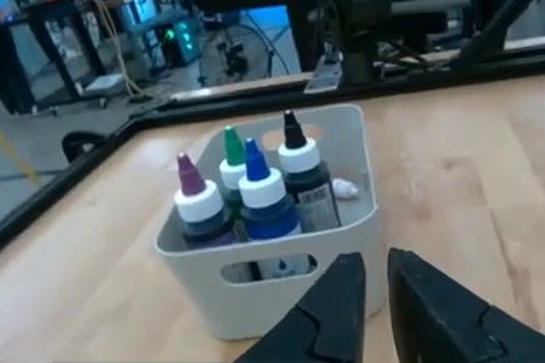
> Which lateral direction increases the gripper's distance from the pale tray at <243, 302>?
right
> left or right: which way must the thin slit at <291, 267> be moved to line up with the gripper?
right
